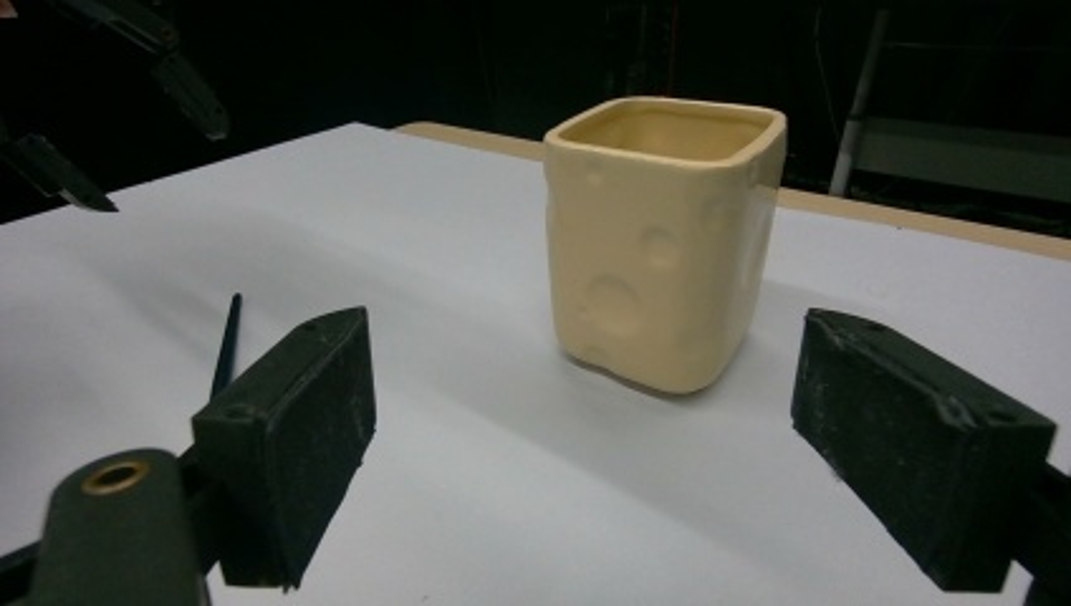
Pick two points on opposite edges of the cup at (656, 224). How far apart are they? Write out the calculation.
True size ≈ 13.3 cm
Endpoints: (641, 384), (668, 100)
Apparent size = √((668 − 641)² + (384 − 100)²) = 285 px
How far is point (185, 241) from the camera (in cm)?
41.7
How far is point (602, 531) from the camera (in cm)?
19.6
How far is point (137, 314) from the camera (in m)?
0.334
